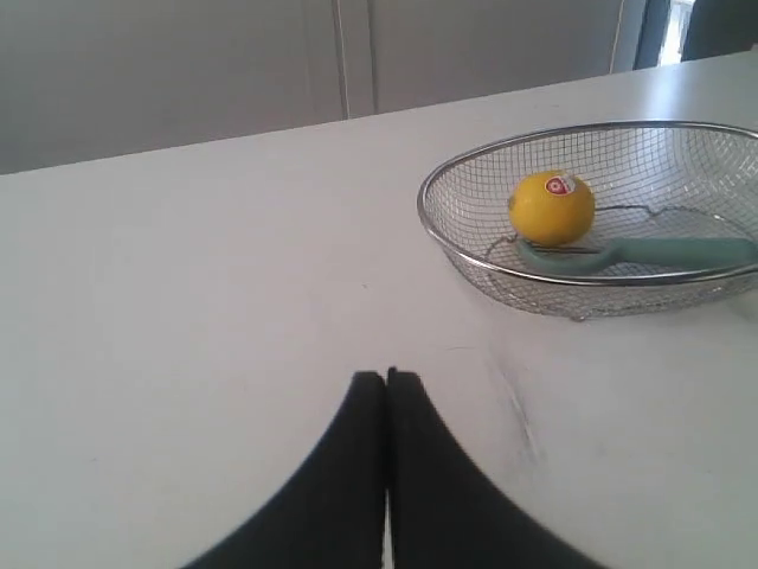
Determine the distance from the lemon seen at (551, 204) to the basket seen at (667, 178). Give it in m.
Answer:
0.130 m
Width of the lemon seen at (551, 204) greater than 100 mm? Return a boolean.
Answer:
false
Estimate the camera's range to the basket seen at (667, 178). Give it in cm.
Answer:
48.2 cm
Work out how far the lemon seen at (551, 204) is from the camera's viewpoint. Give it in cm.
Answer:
42.1 cm
